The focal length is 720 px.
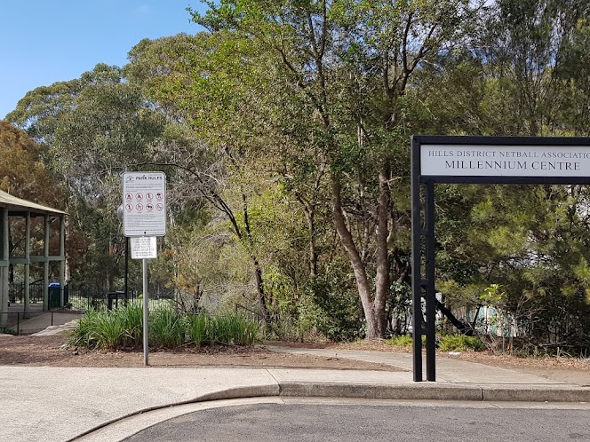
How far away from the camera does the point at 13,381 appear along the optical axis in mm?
8250

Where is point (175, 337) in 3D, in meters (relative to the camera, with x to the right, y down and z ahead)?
(-1.87, 1.82, 11.12)

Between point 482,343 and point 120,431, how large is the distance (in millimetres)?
8780

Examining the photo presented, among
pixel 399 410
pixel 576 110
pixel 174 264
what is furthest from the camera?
pixel 174 264

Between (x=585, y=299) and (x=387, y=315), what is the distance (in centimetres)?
500

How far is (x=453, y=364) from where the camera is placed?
35.4ft

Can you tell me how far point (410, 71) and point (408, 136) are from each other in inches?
51.8

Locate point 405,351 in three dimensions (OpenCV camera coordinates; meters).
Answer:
(1.94, 2.30, 12.85)

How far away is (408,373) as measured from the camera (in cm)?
957

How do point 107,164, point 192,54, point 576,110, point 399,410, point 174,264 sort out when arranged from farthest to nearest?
point 107,164 → point 174,264 → point 192,54 → point 576,110 → point 399,410

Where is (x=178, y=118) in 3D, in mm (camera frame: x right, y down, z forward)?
(-5816, -5110, 35472)

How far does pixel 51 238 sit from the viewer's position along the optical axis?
4356 cm

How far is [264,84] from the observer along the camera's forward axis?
14257mm

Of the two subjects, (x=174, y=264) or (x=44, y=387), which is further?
(x=174, y=264)

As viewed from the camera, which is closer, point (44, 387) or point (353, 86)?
point (44, 387)

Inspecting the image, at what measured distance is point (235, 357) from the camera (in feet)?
34.9

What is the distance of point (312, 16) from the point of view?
1416cm

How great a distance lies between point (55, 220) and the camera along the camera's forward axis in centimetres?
4388

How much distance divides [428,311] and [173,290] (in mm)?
29349

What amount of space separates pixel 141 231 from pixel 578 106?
28.4 feet

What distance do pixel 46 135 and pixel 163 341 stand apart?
41.2 meters

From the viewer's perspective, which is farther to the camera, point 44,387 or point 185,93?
point 185,93

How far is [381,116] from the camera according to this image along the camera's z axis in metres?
14.4
